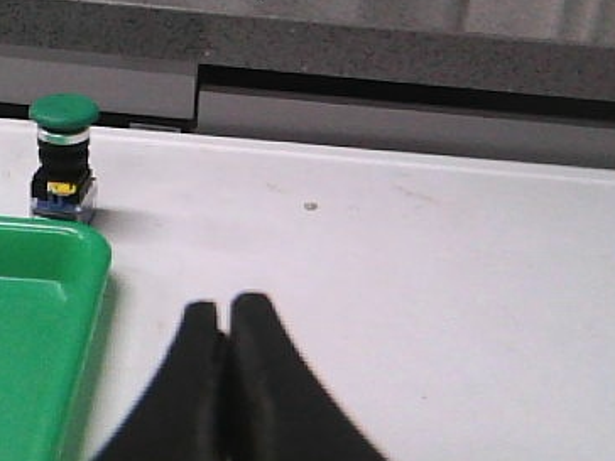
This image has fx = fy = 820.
### As pictured, are the gripper fingers to the right or the left of the green button?
right

### With a forward move of 22 cm, do the fingertips end up beyond where they'd be level with the green button?
no

